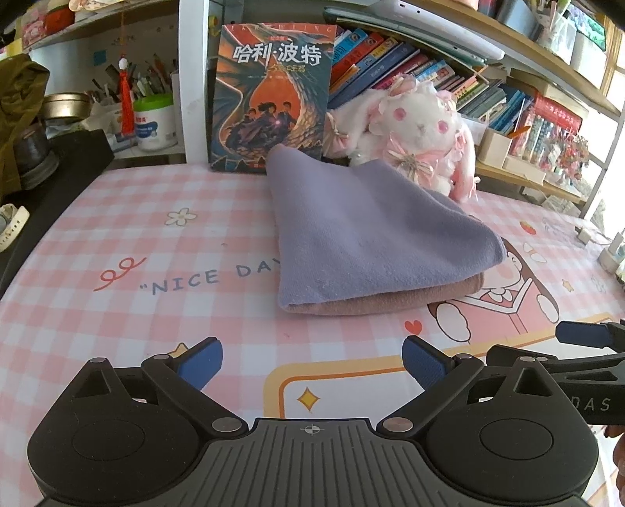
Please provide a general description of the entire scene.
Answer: The photograph shows a desk with a pink checked covering decorated with cartoon designs, on which folded cloths are placed in the centre. Behind them are an illustrated book, a plush toy and shelves filled with books and assorted items. Black gripper mechanisms with blue-grey pads are visible in the foreground.
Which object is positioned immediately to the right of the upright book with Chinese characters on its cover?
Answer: A white plush rabbit with pink ribbons is next to the book, on its right.
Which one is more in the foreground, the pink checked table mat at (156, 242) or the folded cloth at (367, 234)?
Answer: The folded cloth.
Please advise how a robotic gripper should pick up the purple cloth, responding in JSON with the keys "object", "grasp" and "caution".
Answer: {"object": "purple cloth", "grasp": "pinch the folded layers together at the near edge and lift slowly", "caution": "keep the layers together so that the cloth does not unfold"}
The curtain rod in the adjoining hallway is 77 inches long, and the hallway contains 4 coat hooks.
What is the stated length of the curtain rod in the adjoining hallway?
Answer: 77 inches
